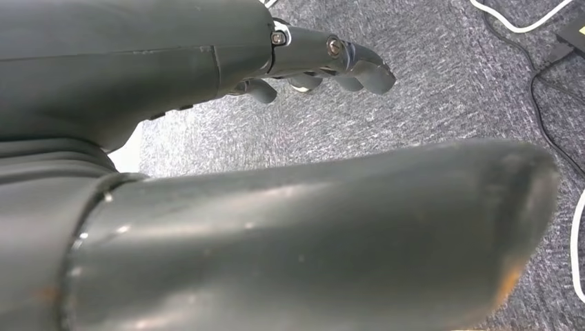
Does point (x=557, y=43) lie beyond 30 cm of the camera?
A. No
B. Yes
-> B
Tell me if point (x=316, y=125) is beyond 40 cm from the camera.
A. No
B. Yes
-> B
What's the depth to point (x=568, y=36)?
A. 72.6 cm
B. 35.6 cm
C. 148.1 cm
D. 302.2 cm
-> B
